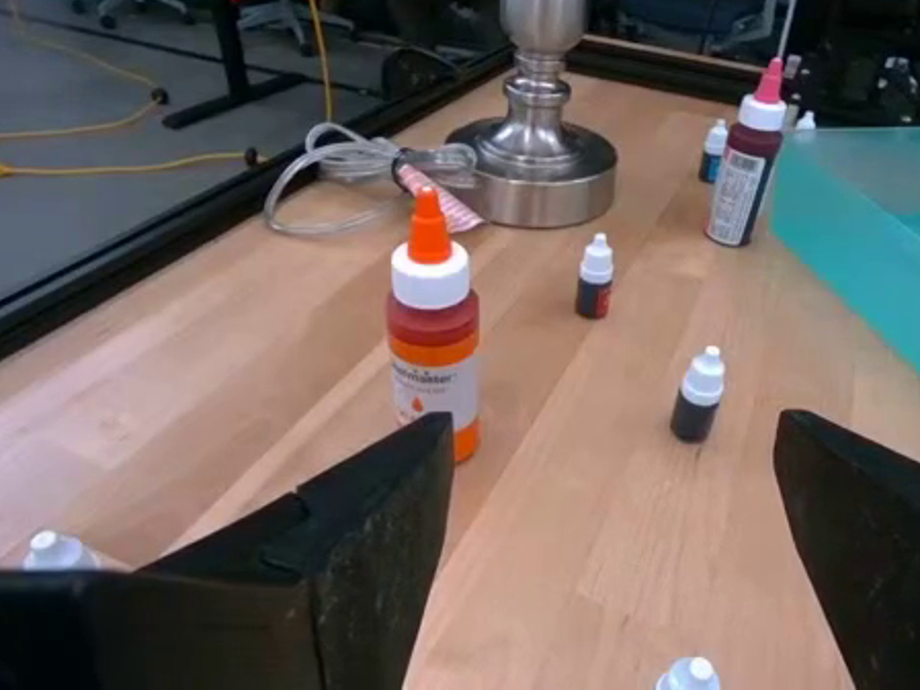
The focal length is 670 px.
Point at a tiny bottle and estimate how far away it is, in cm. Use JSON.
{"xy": [599, 256], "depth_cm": 35.8}
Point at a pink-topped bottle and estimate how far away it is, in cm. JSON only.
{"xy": [753, 146], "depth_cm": 41.2}
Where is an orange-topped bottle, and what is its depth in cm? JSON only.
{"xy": [435, 299], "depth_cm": 23.3}
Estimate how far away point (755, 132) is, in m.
0.41
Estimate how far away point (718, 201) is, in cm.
44.7
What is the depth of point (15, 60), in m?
3.19
